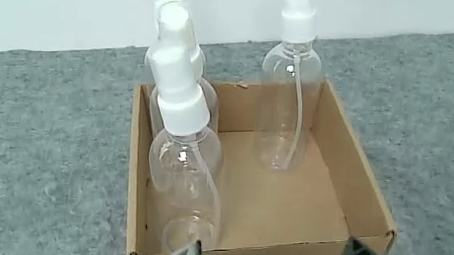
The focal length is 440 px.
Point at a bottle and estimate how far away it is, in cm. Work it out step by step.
Location: (292, 68)
Opposite edges: (262, 66), (322, 75)
Span in the image = sqrt((322 - 262)^2 + (75 - 66)^2) = 61 px
Real span ≈ 4.9 cm
Distance = focal length * real span / span in the image = 440 * 4.9 / 61 = 35.3 cm
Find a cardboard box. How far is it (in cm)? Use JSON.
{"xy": [288, 222], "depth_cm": 36.5}
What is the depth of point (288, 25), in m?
0.317
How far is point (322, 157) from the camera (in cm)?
41.6
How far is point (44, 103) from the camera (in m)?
0.449
